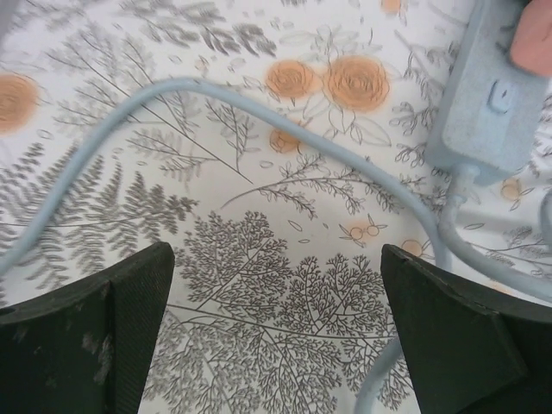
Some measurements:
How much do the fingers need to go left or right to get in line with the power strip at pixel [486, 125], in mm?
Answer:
The left-right offset of the power strip at pixel [486, 125] with respect to the end effector is 105mm to the right.
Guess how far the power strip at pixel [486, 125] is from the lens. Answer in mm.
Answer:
The power strip at pixel [486, 125] sits 168mm from the camera.
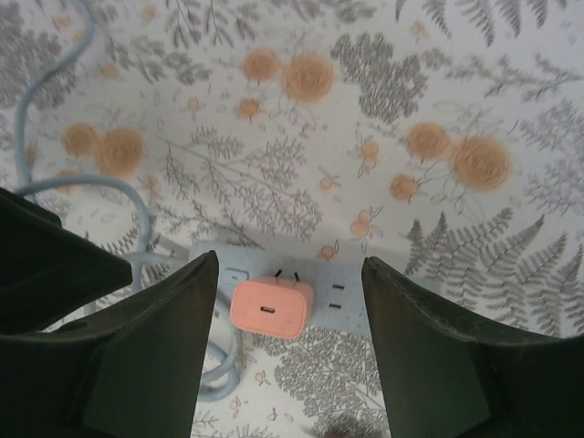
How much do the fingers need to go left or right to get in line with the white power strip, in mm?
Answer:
The left-right offset of the white power strip with respect to the end effector is 32mm to the right.
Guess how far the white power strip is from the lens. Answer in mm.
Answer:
The white power strip sits 237mm from the camera.
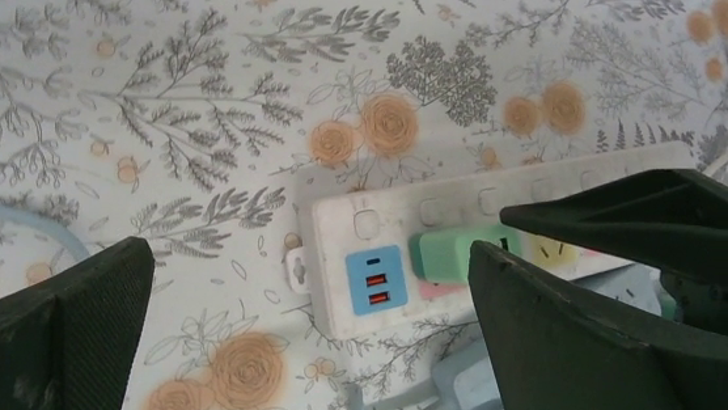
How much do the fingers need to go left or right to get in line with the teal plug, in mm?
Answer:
The left-right offset of the teal plug with respect to the end effector is 67mm to the right.
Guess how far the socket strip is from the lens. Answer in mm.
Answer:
The socket strip sits 281mm from the camera.
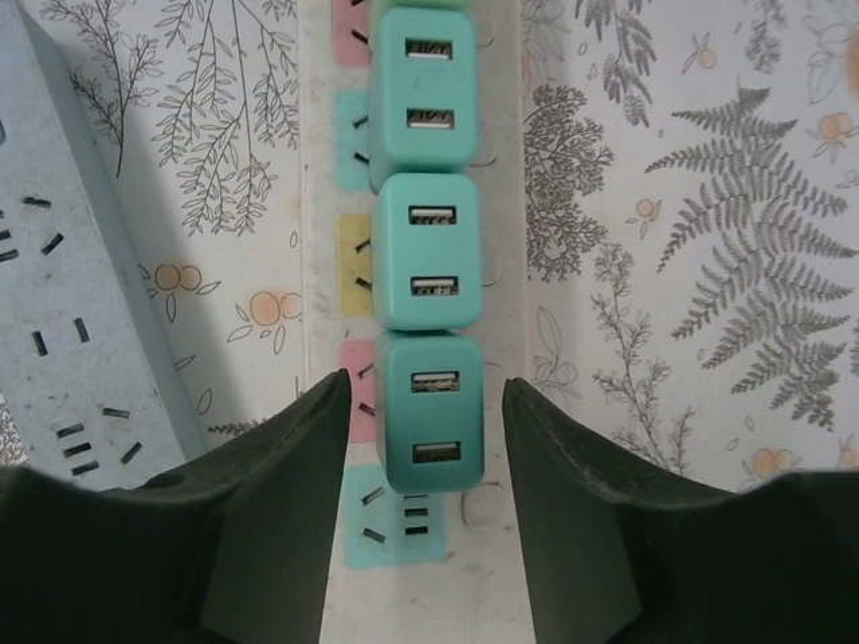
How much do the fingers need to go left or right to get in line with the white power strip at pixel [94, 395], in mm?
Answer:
The left-right offset of the white power strip at pixel [94, 395] with respect to the end effector is 105mm to the left.
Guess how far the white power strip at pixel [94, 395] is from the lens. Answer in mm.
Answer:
The white power strip at pixel [94, 395] sits 165mm from the camera.
